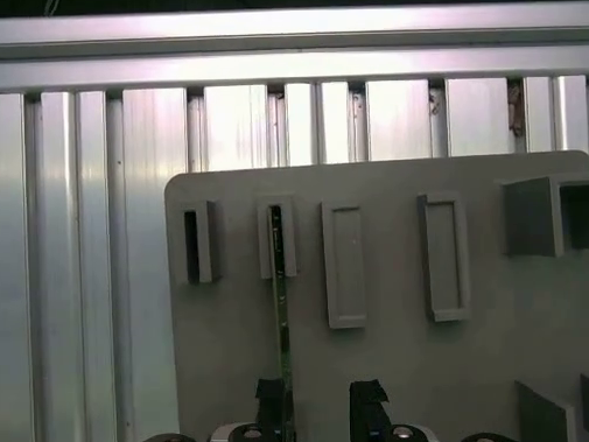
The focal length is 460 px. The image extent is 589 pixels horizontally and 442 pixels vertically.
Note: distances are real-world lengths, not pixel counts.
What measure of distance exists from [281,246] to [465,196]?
0.302 ft

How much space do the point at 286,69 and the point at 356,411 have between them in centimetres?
16.0

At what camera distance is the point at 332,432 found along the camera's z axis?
0.216 metres

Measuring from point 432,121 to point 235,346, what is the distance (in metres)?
0.146

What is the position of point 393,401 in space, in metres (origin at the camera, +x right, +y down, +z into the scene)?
(0.047, 0.085, 0.217)

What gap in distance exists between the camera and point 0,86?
223mm

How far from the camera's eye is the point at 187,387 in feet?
0.707

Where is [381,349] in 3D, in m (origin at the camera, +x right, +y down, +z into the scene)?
(0.041, 0.060, 0.217)

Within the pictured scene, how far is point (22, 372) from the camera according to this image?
0.724ft

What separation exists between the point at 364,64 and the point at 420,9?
39 millimetres

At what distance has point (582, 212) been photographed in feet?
0.694

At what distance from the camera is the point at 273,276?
0.652 feet

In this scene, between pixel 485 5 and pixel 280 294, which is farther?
pixel 485 5

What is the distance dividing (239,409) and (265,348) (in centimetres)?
3.1

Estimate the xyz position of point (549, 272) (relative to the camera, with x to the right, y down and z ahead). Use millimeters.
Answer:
(122, 25, 220)

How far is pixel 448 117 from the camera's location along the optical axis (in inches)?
8.97

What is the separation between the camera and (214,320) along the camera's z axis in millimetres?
216

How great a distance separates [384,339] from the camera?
0.711 feet

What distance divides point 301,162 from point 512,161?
0.102 metres

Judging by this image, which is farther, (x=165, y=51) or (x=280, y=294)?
(x=165, y=51)
